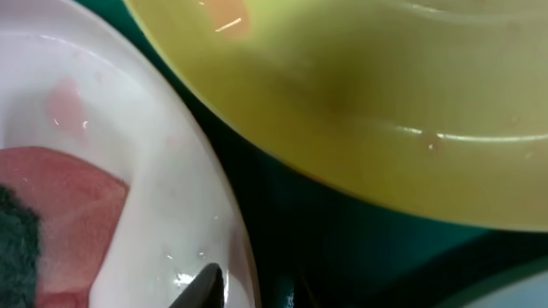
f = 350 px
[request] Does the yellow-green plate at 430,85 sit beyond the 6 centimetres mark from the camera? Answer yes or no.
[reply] Yes.
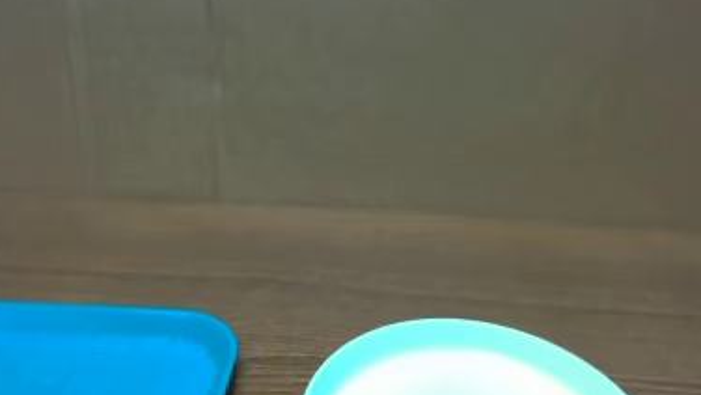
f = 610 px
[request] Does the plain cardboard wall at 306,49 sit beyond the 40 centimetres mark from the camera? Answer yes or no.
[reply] Yes.
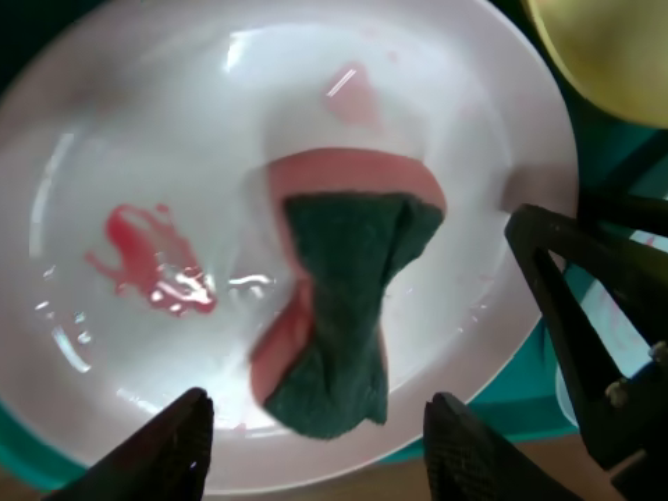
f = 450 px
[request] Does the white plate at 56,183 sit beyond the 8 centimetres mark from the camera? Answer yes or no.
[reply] Yes.
